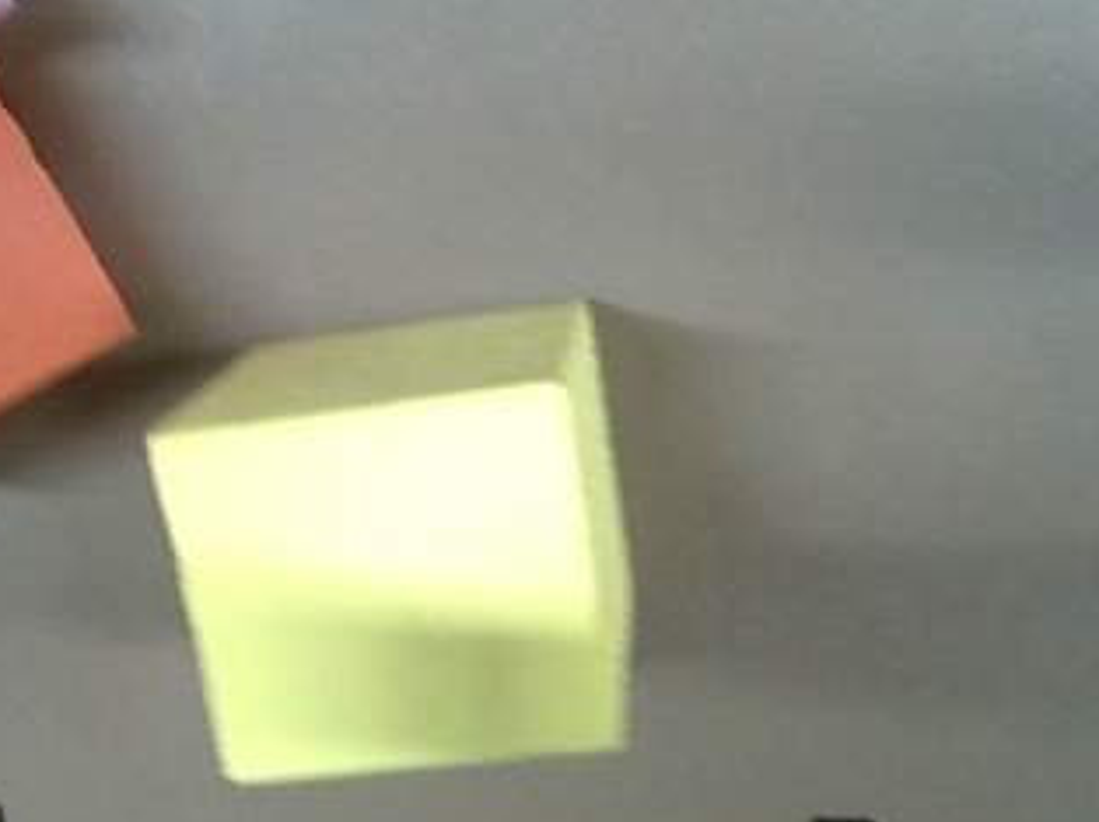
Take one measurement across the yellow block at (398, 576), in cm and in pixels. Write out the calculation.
True size ≈ 7.6 cm
Opposite edges: (365, 333), (425, 767)
Size in the image = √((425 - 365)² + (767 - 333)²) = 438 px
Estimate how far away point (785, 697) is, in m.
0.266
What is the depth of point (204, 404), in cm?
21.9
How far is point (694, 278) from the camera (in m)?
0.248
